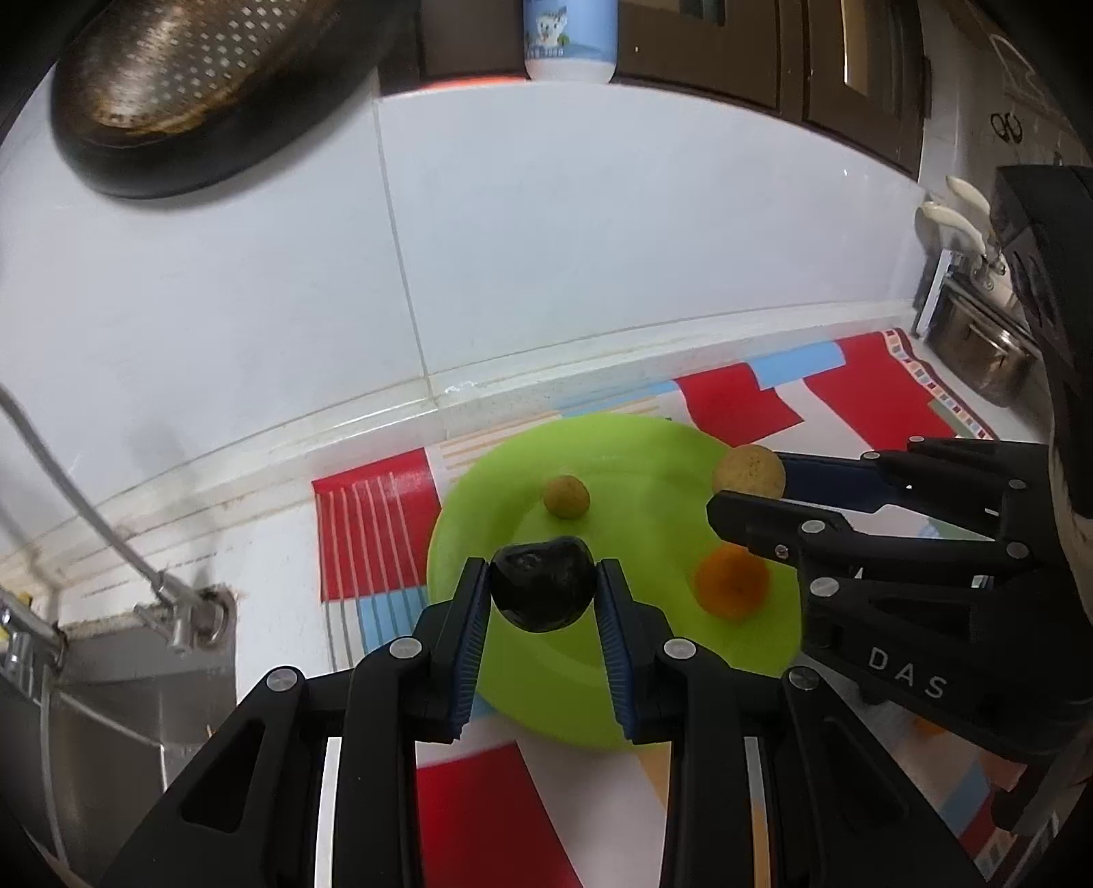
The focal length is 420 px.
Moving sideways, through which edge could the orange at column 731, row 585 leave the frame after the shorter trip: left or right?
right
Nudge the orange at column 731, row 585 a little rightward in the picture: are the small yellow-green fruit at column 566, row 496 and the orange at column 731, row 585 then closer together or further apart?
further apart
